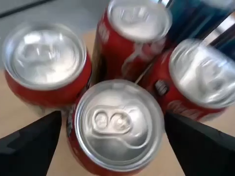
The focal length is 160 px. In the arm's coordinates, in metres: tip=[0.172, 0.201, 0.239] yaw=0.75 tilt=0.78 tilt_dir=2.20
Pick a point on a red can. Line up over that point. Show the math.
Red can: at (115, 124)
Going straight down, the gripper lands at: (110, 117)
Offset right in the picture ≈ 0.000 m
Offset up in the picture ≈ -0.008 m
Picture right, in the arm's axes = (cos(yaw), sin(yaw)) = (cos(0.75), sin(0.75)) = (0.732, 0.682)
Picture up, in the arm's axes = (-sin(yaw), cos(yaw)) = (-0.682, 0.732)
Move = offset right · picture right + offset up · picture up = 0.000 · (0.732, 0.682) + (-0.008) · (-0.682, 0.732) = (0.005, -0.006) m
Target = tip + move = (0.172, 0.201) + (0.005, -0.006) = (0.177, 0.195) m
Distance to move = √(0.005² + (-0.006)²) = 0.008 m
Lined up to begin with (within 0.02 m)? 0.008 < 0.02, so yes
